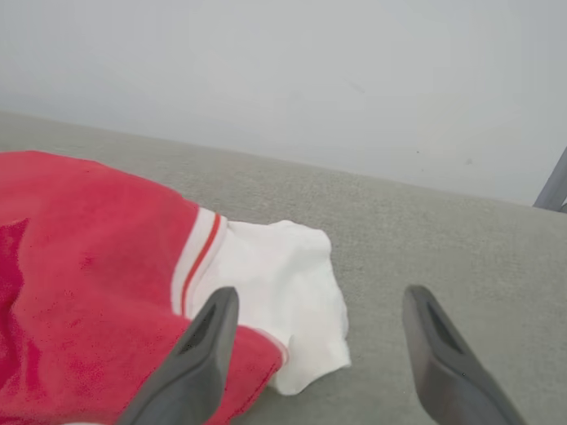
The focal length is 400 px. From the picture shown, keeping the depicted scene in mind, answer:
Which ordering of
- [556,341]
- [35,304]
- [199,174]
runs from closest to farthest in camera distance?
[35,304] → [556,341] → [199,174]

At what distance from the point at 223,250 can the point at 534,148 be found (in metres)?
0.420

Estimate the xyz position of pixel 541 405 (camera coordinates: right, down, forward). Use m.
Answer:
(0.134, 0.101, 0.194)

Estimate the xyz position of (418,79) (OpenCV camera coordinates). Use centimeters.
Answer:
(15.1, -14.9, 44.7)

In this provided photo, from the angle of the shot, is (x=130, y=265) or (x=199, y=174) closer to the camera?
(x=130, y=265)

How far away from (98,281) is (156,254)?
0.031 metres

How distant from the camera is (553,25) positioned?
0.385 meters

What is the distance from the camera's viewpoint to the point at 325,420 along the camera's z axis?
18.6 cm

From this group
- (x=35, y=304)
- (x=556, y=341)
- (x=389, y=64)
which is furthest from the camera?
(x=389, y=64)

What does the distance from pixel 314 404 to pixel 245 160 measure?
0.750 feet

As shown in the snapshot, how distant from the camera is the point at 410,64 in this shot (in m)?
0.439

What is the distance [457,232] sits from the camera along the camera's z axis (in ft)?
0.971

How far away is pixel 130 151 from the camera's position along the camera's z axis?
367 millimetres

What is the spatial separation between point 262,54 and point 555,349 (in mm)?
404

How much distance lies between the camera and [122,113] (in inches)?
21.94

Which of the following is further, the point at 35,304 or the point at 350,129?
the point at 350,129

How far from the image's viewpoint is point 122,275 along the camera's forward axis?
0.176 meters

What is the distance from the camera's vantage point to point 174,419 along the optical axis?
6.9cm

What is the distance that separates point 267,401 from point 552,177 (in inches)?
20.51

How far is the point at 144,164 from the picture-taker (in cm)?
34.8

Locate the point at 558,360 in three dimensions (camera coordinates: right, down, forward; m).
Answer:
(0.158, 0.086, 0.216)

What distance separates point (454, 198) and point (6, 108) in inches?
24.15

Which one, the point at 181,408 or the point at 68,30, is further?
the point at 68,30
